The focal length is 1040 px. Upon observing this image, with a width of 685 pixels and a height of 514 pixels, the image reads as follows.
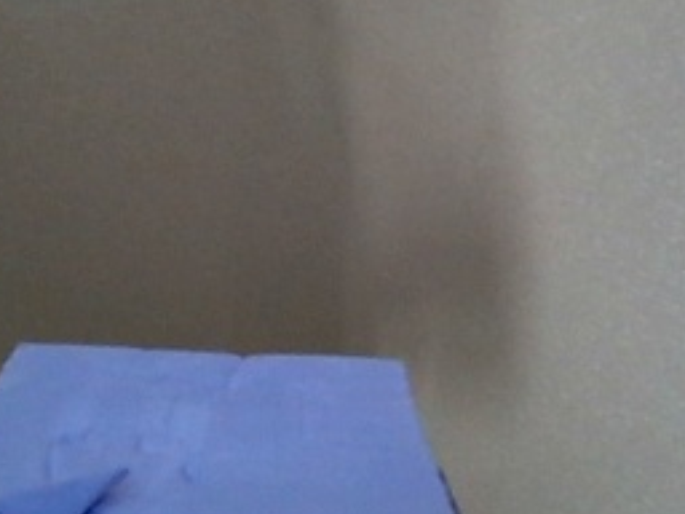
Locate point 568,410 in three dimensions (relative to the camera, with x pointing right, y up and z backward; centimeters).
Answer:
(3.8, -2.6, -18.4)

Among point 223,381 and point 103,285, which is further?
point 103,285

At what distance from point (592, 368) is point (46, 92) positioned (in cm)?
10.7

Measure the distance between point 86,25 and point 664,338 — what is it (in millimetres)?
113

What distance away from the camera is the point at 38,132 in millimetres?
185

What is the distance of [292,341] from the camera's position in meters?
0.186

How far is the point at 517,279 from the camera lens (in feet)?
0.591

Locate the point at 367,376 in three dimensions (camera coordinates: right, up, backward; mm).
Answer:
(3, -16, -148)

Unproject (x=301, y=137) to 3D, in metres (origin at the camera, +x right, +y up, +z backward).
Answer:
(-0.007, 0.021, -0.179)

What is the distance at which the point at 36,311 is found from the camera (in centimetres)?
19.1

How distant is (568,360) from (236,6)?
83mm

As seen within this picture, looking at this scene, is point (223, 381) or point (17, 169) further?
point (17, 169)

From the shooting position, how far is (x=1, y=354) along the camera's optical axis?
0.195 metres

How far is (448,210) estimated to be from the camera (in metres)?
0.179

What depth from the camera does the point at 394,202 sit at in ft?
0.590

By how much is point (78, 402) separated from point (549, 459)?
87 mm

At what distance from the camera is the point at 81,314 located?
7.47 inches

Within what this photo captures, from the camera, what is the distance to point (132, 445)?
5.03 inches

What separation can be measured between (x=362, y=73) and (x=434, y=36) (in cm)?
1.4
